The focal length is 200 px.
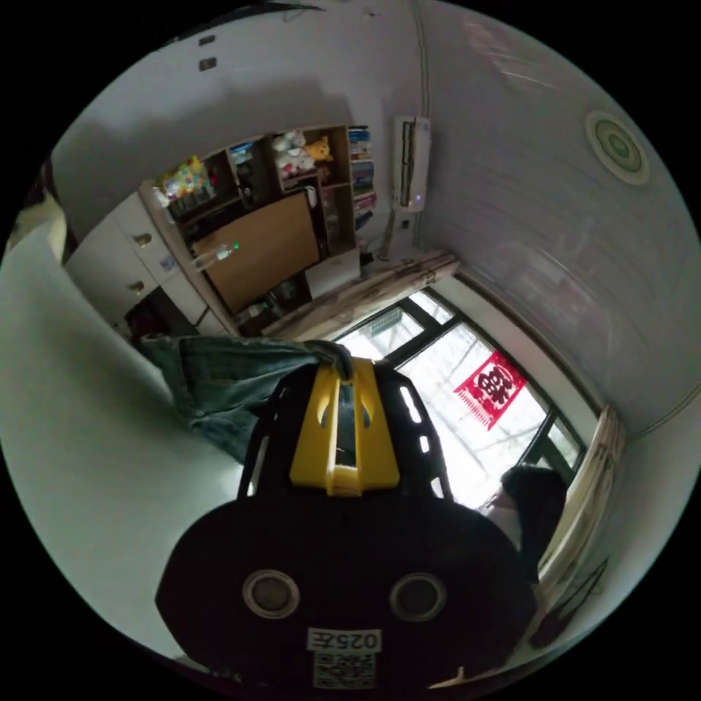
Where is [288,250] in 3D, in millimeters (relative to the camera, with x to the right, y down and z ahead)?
(-432, -678, 1152)

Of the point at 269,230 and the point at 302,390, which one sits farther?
the point at 269,230

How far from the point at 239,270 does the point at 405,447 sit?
127.7 centimetres

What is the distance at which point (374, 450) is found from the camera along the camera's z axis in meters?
0.070

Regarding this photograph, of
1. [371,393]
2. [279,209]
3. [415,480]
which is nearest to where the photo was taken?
[415,480]

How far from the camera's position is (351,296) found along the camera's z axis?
1481 millimetres

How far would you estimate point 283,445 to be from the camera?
70 millimetres

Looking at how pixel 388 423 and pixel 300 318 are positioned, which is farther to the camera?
pixel 300 318

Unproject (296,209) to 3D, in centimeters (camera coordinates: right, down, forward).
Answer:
(-35.5, -87.9, 100.6)

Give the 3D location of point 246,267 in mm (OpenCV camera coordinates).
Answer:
(-639, -520, 1024)

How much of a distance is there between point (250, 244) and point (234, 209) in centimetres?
23.5

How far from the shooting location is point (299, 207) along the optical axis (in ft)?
3.289

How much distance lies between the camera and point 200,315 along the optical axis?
852 mm

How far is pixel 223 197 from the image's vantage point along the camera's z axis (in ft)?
2.478

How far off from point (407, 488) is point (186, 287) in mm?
1085

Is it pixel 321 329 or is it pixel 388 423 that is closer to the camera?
pixel 388 423

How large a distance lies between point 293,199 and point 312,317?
30.82 inches

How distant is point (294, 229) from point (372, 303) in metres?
0.737

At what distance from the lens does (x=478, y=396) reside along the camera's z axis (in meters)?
1.511

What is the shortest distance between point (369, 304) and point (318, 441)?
144.1 centimetres

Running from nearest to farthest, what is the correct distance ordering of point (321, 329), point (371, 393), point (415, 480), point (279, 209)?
point (415, 480)
point (371, 393)
point (279, 209)
point (321, 329)

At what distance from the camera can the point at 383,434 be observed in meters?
0.075

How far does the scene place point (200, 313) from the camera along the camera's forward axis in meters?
0.843
